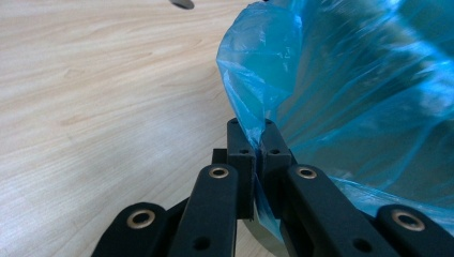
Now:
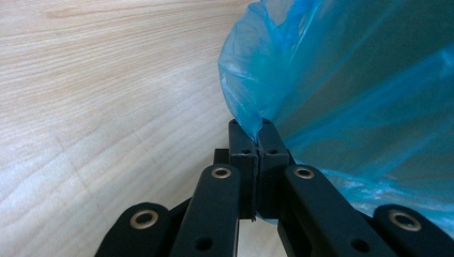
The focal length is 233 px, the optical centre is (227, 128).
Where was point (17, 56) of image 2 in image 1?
[41, 160]
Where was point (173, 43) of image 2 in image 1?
[155, 132]
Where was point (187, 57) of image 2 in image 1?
[166, 142]
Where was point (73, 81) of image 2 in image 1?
[82, 175]
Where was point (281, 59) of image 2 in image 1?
hidden
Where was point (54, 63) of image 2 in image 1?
[67, 162]
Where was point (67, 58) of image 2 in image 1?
[77, 156]
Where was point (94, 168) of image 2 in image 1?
hidden
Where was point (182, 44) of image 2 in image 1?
[162, 132]
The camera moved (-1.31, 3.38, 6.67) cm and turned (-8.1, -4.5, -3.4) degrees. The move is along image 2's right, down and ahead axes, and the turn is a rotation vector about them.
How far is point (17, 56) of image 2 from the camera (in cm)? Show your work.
In image 1: (41, 160)
Lens distortion: small
Corrected for the turn = (41, 160) rotated by (8.1, 4.5, 3.4) degrees = (70, 116)
Shift in y = 116 - 56 = 60 px
Pixels from centre = 116 - 128 = -12 px
Depth = (focal length * move down - pixels from centre * move ahead) / shift = (233 * 3.38 - (-12) * 6.67) / 60 = (787.54 - (-80.04)) / 60 = 867.58 / 60 = 14.5 cm
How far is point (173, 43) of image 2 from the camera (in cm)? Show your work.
In image 1: (155, 132)
Lens distortion: small
Corrected for the turn = (155, 132) rotated by (8.1, 4.5, 3.4) degrees = (175, 95)
Shift in y = 95 - 43 = 52 px
Pixels from centre = 95 - 128 = -33 px
Depth = (focal length * move down - pixels from centre * move ahead) / shift = (233 * 3.38 - (-33) * 6.67) / 52 = (787.54 - (-220.11)) / 52 = 1007.65 / 52 = 19.4 cm
